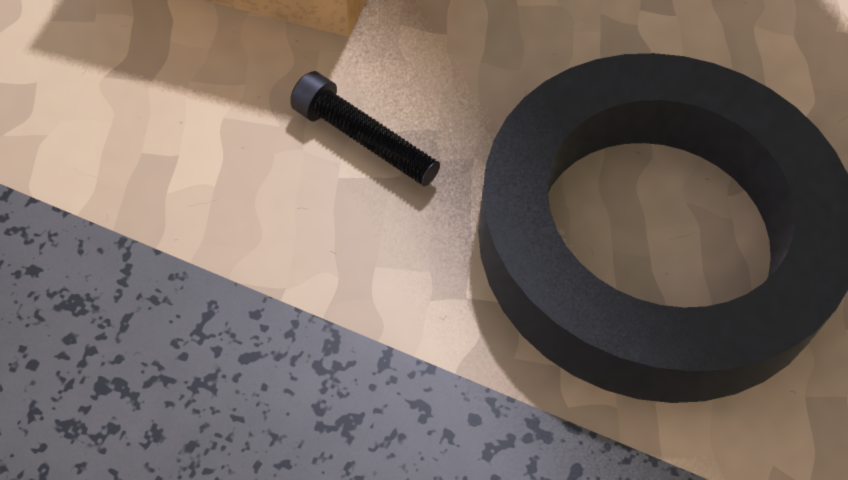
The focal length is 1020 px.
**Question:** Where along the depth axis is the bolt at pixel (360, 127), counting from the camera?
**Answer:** about 0.342 m

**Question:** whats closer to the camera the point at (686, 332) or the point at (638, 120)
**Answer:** the point at (686, 332)

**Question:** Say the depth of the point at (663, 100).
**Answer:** about 0.335 m

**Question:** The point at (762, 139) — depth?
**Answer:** about 0.328 m

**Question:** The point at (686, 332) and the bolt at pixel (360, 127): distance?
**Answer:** about 0.126 m

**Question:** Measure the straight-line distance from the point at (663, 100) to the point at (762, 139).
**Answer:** about 0.034 m

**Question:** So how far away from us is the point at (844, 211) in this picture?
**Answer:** about 0.314 m

